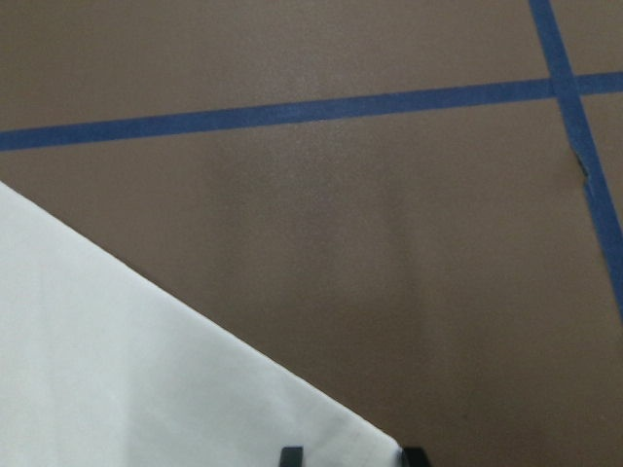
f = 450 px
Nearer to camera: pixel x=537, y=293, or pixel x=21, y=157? pixel x=537, y=293
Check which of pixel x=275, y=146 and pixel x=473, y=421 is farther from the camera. pixel x=275, y=146
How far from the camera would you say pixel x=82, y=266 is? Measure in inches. 7.1 inches
